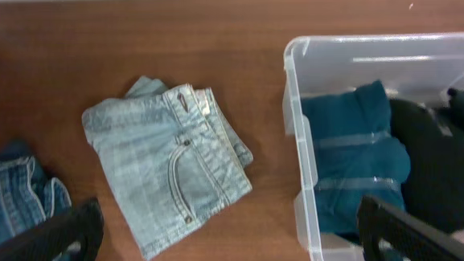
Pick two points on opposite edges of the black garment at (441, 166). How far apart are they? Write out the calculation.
Actual span ≈ 16.2 cm
Edge pixels: (432, 113), (452, 231)
Span in pixels = √((452 - 432)² + (231 - 113)²) = 120 px
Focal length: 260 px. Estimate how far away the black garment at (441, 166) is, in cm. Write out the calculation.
Depth = focal length · actual span / span in pixels = 260 · 16.2 / 120 = 35.1 cm
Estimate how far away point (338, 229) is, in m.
0.32
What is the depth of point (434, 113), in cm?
38.6
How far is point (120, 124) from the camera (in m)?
0.38
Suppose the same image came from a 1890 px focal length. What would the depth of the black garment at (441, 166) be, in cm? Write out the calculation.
Depth = focal length · actual span / span in pixels = 1890 · 16.2 / 120 = 255.2 cm
